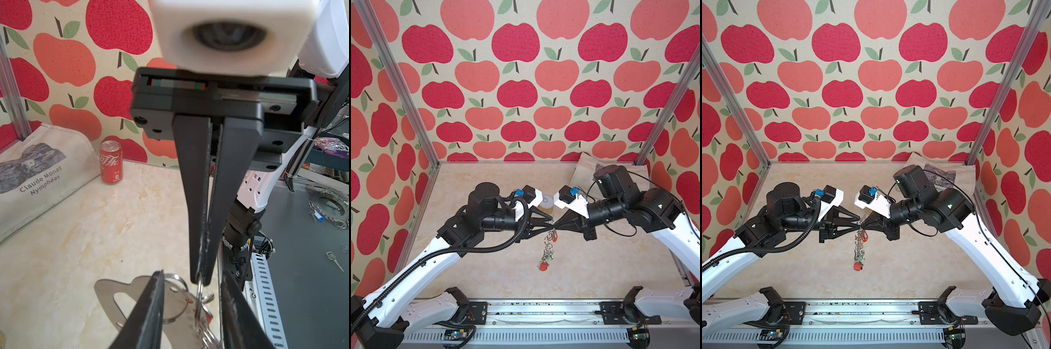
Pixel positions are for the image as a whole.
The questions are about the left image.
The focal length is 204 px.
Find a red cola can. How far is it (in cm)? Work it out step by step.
Pixel: (110, 162)
Endpoints: (110, 140), (112, 184)
Size in the image = sqrt((112 - 110)**2 + (184 - 140)**2) = 44 px
Actual size ~ 12.6 cm
Distance = focal length * actual size / size in the image = 204 * 12.6 / 44 = 58.4 cm
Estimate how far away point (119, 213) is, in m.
0.56
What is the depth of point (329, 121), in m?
0.38
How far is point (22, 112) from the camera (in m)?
0.73
